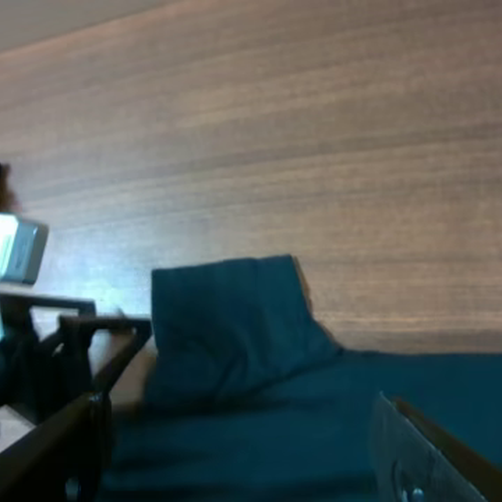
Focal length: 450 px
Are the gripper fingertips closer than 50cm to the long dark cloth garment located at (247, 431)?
yes
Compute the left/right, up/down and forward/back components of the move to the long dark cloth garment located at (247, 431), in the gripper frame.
0.4cm right, then 19.0cm down, then 17.6cm forward
